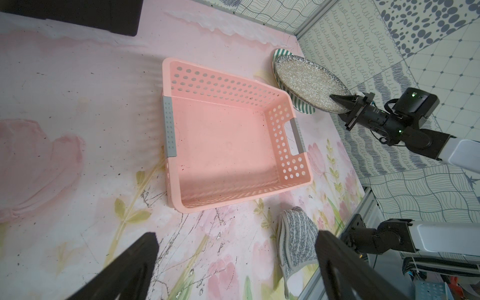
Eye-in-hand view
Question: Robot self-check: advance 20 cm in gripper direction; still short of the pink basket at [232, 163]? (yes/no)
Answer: Yes.

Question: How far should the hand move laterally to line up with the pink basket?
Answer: Compared with the fingertips, the pink basket sits off to the side by 0.8 cm to the left.

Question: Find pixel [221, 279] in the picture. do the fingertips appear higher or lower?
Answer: The fingertips are higher in the picture.

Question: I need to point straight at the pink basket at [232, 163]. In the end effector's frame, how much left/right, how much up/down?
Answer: In the tool frame, pointing the fingers straight at the pink basket at [232, 163] calls for a shift of 0.8 cm to the left and 10.1 cm down.

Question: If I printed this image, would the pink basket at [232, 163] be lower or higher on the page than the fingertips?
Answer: The pink basket at [232, 163] is higher in the image.

